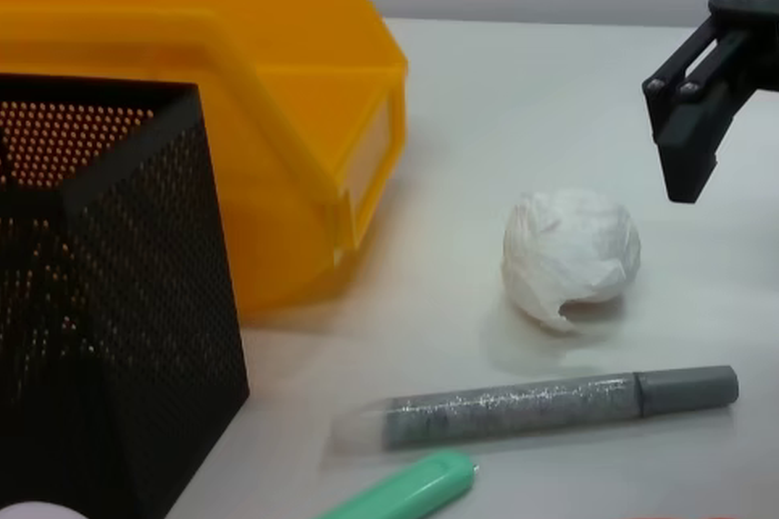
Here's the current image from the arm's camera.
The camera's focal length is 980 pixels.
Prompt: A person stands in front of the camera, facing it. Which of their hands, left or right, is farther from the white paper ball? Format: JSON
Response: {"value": "right"}

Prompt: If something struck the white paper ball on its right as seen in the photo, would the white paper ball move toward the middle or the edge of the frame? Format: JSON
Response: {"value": "the middle"}

